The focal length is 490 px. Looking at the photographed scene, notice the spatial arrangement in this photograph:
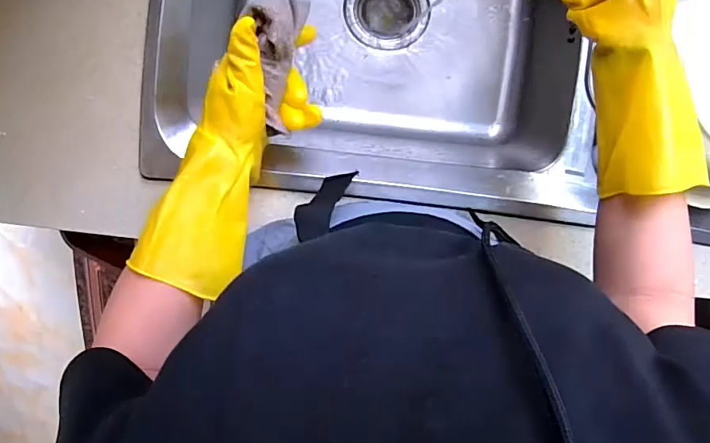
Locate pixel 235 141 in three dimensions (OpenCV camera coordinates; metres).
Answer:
(-0.095, -0.064, 0.381)

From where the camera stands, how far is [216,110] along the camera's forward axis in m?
0.38

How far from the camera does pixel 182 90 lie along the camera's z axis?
1.549 ft

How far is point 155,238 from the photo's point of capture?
35.8 centimetres

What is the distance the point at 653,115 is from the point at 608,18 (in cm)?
8.6

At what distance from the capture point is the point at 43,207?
507 millimetres

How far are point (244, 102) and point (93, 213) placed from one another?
251mm

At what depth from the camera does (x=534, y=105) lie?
621 millimetres

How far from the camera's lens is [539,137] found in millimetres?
628

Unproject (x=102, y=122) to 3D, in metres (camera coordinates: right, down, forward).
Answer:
(-0.269, -0.109, 0.470)

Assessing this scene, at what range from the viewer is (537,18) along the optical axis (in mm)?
587

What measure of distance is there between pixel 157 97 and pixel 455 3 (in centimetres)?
40.9

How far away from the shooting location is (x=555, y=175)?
0.49 metres

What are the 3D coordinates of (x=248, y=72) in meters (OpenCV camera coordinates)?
(-0.086, -0.122, 0.383)

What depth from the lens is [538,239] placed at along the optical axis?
1.587 feet

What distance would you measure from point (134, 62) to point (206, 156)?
0.17 metres

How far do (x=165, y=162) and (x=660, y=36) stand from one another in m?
0.46
